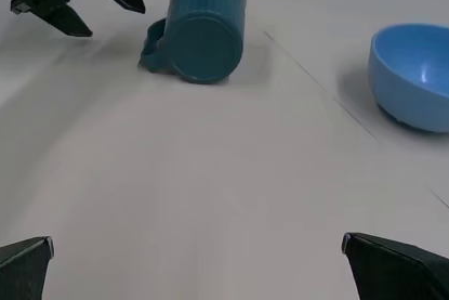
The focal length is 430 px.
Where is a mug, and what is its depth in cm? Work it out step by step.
Location: (203, 23)
Edge pixels: (166, 13), (244, 34)
Size in pixels = √((244 - 166)² + (34 - 13)²) = 81 px
Physical size ≈ 7.1 cm
Depth = focal length · physical size / size in pixels = 430 · 7.1 / 81 = 37.7 cm
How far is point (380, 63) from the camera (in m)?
0.350
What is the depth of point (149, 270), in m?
0.261
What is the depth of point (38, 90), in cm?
38.3
